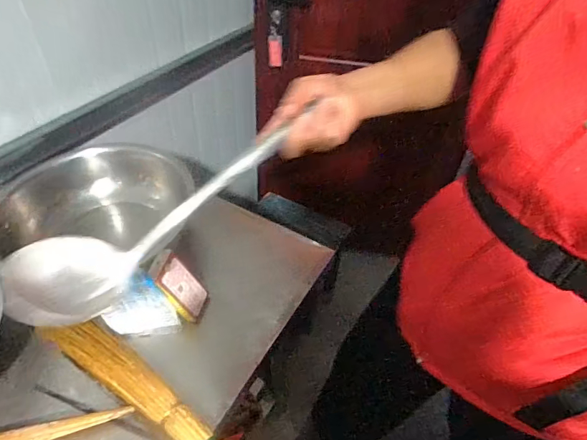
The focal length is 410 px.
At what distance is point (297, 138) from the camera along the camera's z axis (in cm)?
47.3

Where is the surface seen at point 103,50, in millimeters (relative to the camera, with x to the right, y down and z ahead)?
(-422, -375, 893)

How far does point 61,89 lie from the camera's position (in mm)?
840

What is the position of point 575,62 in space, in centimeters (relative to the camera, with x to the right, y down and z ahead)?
(23.2, -13.0, 34.0)

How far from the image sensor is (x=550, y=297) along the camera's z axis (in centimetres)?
40.4

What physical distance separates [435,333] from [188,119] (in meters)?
0.964

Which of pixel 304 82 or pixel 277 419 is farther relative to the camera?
pixel 277 419

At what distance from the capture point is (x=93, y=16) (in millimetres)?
843

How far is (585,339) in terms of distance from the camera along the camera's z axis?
16.06 inches

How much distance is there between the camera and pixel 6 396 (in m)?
0.609

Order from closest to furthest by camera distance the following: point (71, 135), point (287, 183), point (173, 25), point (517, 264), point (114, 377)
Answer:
point (517, 264) → point (114, 377) → point (71, 135) → point (173, 25) → point (287, 183)

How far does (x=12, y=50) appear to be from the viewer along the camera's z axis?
739mm

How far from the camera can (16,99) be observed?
781mm

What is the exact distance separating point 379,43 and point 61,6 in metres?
0.769

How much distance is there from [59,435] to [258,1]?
44.55 inches

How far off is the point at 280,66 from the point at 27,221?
814 mm

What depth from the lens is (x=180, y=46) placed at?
108.0 cm

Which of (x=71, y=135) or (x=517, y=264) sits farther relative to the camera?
(x=71, y=135)

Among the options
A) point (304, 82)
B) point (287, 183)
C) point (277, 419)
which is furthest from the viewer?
point (287, 183)

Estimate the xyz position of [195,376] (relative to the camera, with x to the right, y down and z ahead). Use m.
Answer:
(-0.157, 0.249, 0.653)

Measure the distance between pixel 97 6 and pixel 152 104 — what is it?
0.265 meters

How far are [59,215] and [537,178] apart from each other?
0.801 meters

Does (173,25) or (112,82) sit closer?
(112,82)
